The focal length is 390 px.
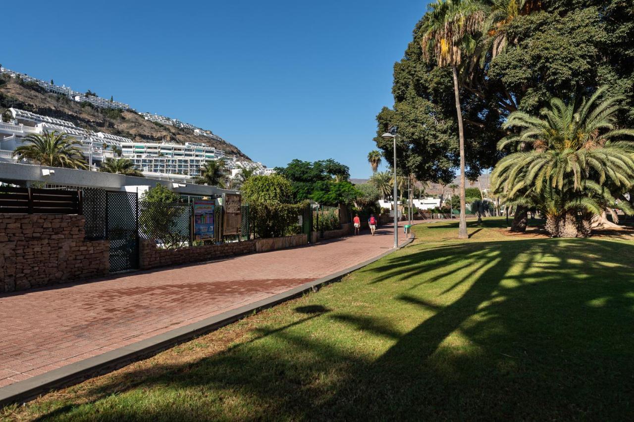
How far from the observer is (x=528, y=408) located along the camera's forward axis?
3184 millimetres

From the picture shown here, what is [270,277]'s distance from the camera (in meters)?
11.3

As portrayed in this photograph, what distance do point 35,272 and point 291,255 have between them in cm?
984

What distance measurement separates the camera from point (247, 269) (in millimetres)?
13016

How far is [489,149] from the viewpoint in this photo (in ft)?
103

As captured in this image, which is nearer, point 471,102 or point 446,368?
point 446,368

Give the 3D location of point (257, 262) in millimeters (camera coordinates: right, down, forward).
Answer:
(-2238, 1950, 14789)

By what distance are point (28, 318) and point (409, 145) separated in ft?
94.2

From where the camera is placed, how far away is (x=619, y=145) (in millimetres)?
20172

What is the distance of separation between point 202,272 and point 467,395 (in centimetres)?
997

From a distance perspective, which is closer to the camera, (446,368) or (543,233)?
(446,368)

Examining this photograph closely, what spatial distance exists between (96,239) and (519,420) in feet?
37.3

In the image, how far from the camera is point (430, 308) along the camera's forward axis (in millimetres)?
6660

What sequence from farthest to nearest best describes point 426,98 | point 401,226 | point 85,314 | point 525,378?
point 401,226 > point 426,98 > point 85,314 > point 525,378

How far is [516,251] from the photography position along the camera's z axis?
515 inches

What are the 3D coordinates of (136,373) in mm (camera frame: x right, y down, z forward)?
(-1961, 1770, 4297)

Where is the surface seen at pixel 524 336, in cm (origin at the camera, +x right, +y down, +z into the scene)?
(256, 154, 486)

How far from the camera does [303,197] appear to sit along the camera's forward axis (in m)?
35.6

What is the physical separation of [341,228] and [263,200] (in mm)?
6777

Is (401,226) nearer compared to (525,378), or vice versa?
(525,378)

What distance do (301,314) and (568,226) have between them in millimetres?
19224

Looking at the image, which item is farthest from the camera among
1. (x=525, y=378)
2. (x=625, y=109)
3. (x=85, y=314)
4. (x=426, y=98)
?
(x=426, y=98)

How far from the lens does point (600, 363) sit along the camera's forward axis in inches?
155
